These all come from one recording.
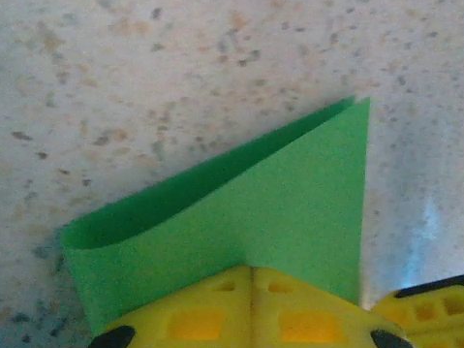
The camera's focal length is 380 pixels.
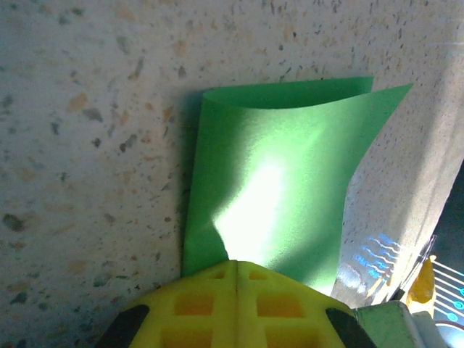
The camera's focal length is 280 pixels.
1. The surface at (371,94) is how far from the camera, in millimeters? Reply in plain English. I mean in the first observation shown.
The surface at (371,94) has a depth from the camera of 126 mm.
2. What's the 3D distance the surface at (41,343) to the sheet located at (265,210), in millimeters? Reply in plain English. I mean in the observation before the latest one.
The vector from the surface at (41,343) to the sheet located at (265,210) has a length of 56 mm.
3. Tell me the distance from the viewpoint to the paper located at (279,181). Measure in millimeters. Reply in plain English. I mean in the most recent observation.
Relative to the camera, the paper located at (279,181) sits at a depth of 95 mm.
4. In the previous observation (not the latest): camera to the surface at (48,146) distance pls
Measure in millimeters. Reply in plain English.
The image puts the surface at (48,146) at a depth of 67 mm.
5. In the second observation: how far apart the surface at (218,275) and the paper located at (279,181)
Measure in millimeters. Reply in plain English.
A straight line from the surface at (218,275) to the paper located at (279,181) would be 37 mm long.
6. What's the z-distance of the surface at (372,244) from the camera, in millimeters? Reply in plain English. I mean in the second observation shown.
From the lens, the surface at (372,244) is about 226 mm away.
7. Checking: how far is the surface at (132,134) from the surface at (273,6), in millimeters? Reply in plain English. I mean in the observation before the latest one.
The straight-line distance between the surface at (132,134) and the surface at (273,6) is 47 mm.
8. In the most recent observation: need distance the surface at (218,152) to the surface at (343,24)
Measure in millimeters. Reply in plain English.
The distance separating the surface at (218,152) and the surface at (343,24) is roughly 63 mm.
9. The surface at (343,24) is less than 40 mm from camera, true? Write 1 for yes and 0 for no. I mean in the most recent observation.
0
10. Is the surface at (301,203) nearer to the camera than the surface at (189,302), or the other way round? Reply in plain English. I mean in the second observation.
Looking at the surface at (189,302) and the surface at (301,203), what sits nearer the lens is the surface at (189,302).
